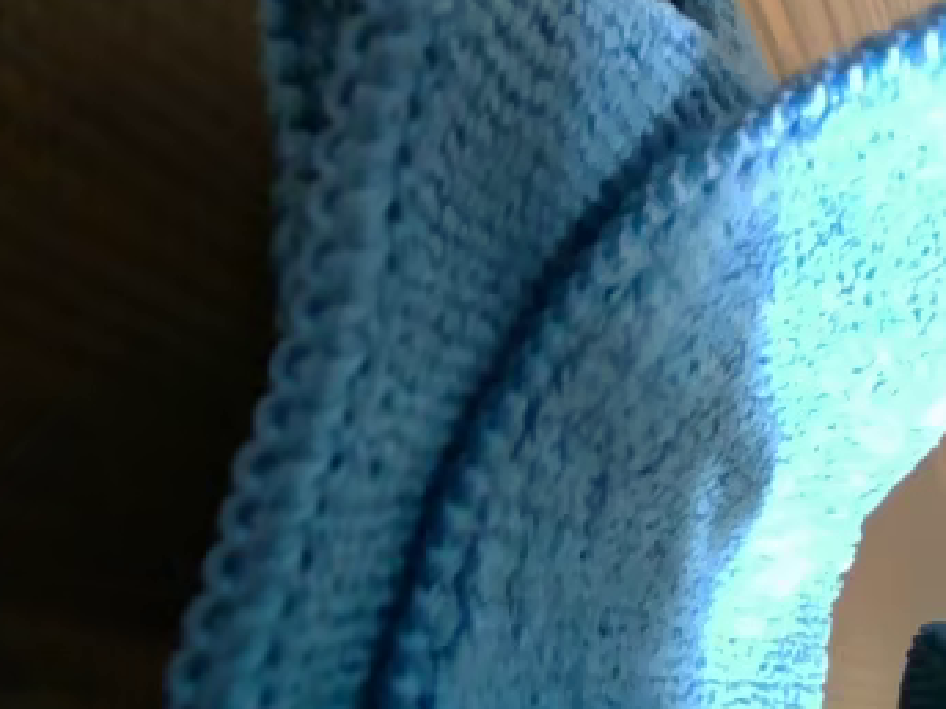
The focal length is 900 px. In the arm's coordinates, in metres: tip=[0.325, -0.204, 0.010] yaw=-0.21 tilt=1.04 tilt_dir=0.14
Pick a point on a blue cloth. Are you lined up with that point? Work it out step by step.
Blue cloth: at (661, 270)
Spot straight below the gripper: (600, 666)
Gap right in the image ≈ 0.001 m
Gap up in the image ≈ 0.042 m
Image right, in the arm's axes = (cos(yaw), sin(yaw)) = (cos(-0.21), sin(-0.21)) = (0.978, -0.208)
Image up, in the arm's axes = (-sin(yaw), cos(yaw)) = (0.208, 0.978)
Move = gap right · image right + gap up · image up = 0.001 · (0.978, -0.208) + 0.042 · (0.208, 0.978) = (0.010, 0.041) m
New position = tip + move = (0.325, -0.204) + (0.010, 0.041) = (0.335, -0.163) m
Length of the move = √(0.010² + 0.041²) = 0.042 m
Lined up (within 0.02 m)? 0.042 ≥ 0.02, so no
